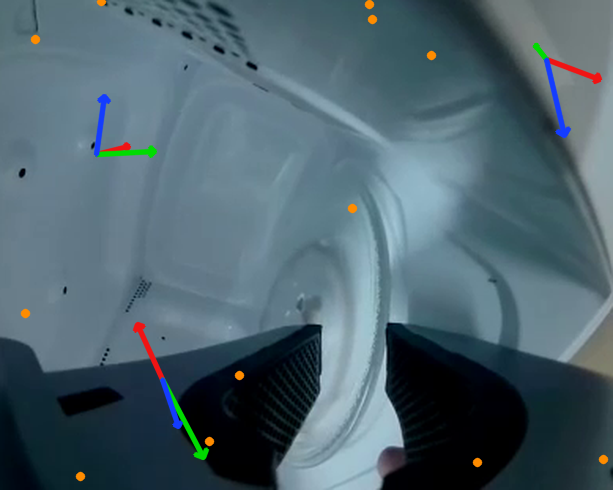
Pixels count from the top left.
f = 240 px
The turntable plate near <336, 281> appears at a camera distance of 199 mm.
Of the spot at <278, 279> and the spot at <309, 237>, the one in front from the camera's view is the spot at <309, 237>.
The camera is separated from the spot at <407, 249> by 128 mm.
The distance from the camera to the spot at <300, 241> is 269 mm.
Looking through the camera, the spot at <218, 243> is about 276 mm away.
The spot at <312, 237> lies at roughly 255 mm from the camera.
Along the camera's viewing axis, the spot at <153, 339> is 277 mm out.
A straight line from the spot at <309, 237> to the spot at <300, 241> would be 16 mm long.
